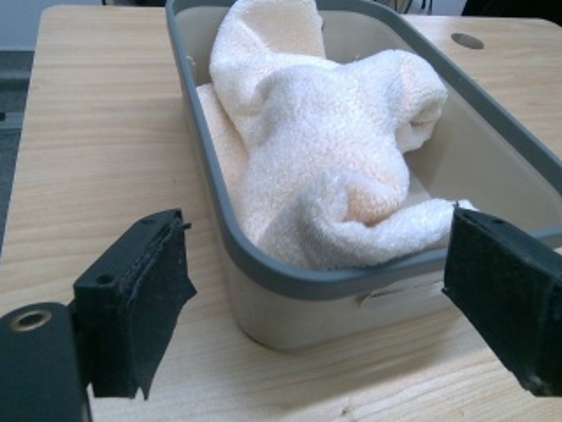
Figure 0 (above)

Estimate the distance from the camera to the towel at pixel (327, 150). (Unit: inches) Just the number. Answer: 7.1
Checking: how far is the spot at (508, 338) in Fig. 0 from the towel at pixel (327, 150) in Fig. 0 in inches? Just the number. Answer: 4.7
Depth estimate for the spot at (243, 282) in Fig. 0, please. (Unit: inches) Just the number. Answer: 6.7
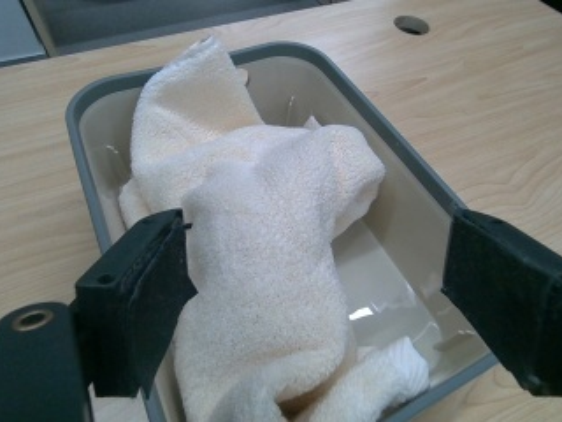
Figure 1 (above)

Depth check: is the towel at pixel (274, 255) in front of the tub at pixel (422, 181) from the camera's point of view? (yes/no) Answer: Yes
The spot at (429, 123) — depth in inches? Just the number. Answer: 15.9
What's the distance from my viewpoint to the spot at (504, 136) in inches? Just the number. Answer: 15.8
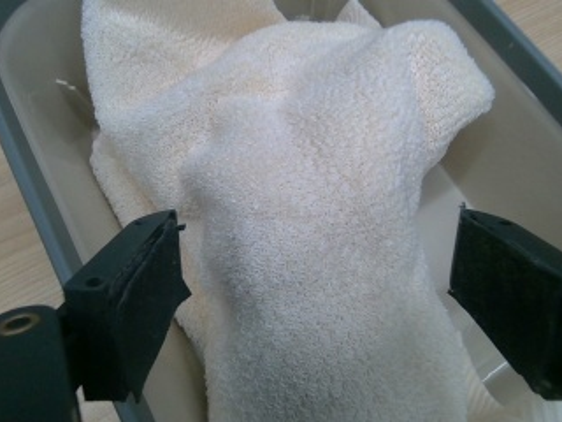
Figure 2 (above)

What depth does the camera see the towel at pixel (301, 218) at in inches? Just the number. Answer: 4.6
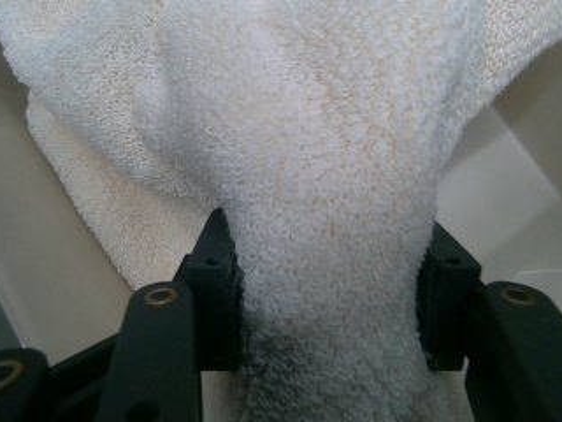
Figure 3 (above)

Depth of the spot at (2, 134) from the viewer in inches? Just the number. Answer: 5.1
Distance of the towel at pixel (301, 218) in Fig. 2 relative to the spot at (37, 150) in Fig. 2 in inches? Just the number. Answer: 4.2
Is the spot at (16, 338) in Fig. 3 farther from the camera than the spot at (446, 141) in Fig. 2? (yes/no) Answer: No
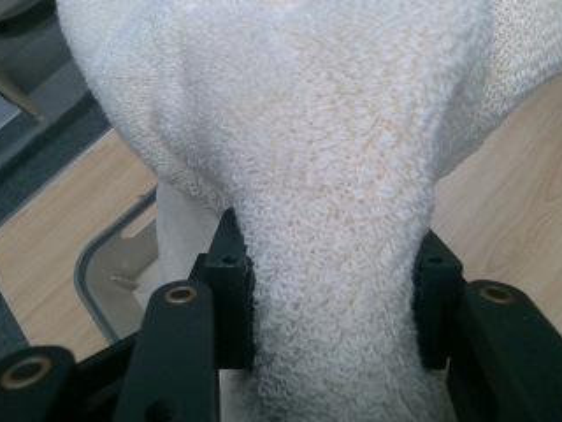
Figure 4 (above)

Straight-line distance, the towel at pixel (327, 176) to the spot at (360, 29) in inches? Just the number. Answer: 1.4
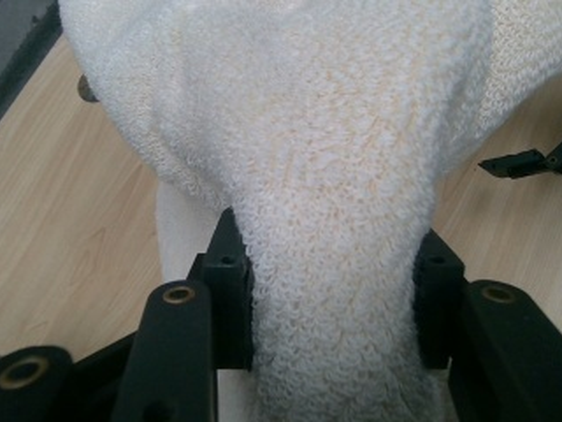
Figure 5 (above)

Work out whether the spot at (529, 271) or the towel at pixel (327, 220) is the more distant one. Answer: spot at (529, 271)
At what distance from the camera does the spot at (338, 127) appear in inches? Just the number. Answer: 3.2
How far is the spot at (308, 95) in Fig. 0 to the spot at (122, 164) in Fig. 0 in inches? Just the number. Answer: 6.2
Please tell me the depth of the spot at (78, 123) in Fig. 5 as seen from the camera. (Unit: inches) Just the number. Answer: 16.0
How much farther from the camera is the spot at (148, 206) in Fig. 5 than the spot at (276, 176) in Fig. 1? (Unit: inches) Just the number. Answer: 6.2
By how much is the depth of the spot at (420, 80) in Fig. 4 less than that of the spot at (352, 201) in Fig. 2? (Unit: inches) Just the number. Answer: 1.5
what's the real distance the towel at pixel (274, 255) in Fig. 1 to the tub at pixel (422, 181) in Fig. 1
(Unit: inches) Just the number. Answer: 4.6
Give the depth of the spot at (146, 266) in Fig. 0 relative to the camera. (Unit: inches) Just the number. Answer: 3.0
